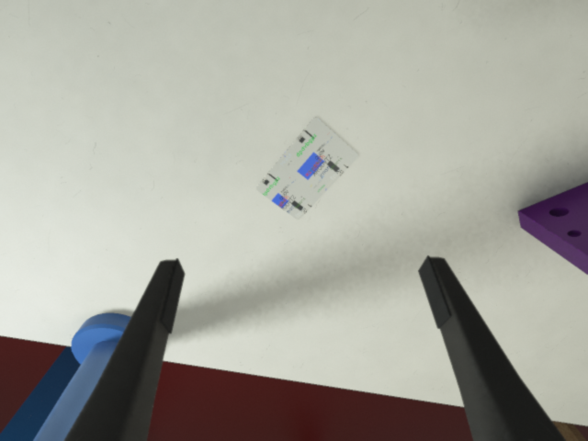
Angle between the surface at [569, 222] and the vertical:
0°
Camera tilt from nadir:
27°
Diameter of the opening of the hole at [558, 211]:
14 millimetres
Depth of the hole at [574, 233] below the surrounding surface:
5 millimetres
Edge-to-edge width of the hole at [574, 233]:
9 millimetres
